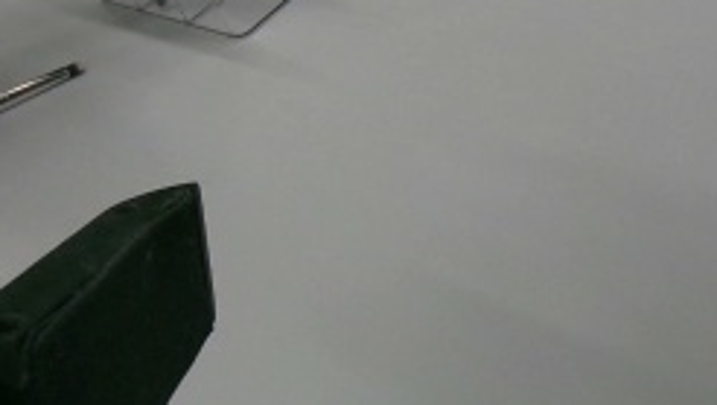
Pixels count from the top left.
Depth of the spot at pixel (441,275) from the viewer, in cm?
22.1
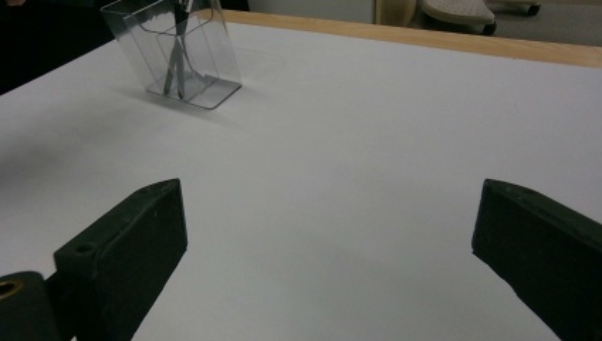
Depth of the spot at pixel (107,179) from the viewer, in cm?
28.8
